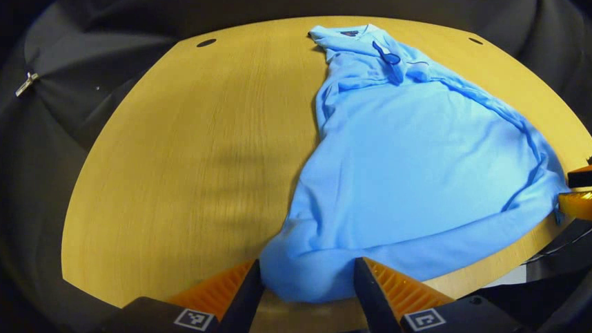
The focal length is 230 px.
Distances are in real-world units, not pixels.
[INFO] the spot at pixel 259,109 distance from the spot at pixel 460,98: 268 mm
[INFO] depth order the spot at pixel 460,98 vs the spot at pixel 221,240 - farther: the spot at pixel 460,98
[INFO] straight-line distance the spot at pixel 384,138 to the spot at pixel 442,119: 87 mm
